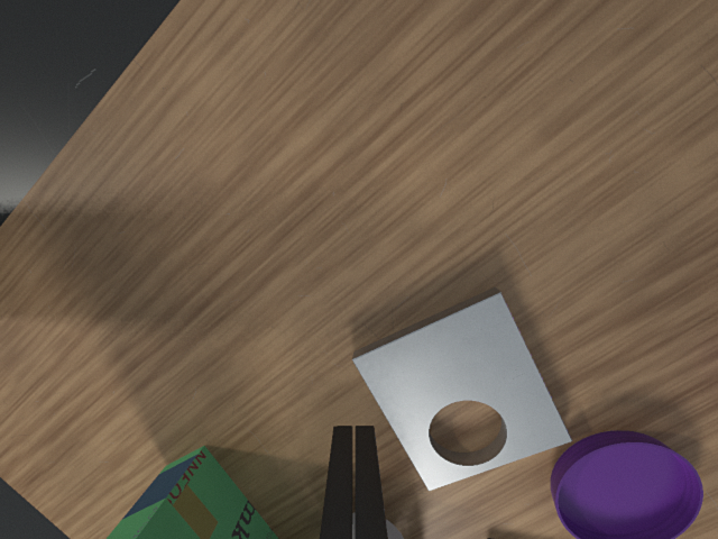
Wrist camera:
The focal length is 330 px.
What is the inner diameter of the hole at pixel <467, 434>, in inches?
1.6 inches
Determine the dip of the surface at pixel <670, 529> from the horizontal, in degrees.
80 degrees
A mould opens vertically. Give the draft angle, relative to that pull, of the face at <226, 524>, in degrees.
0 degrees
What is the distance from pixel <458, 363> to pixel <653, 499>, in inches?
5.4 inches
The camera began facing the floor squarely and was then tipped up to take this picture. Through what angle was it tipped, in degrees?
15 degrees
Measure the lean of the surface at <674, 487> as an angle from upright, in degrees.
90 degrees
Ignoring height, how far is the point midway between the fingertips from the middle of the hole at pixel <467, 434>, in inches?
2.6 inches
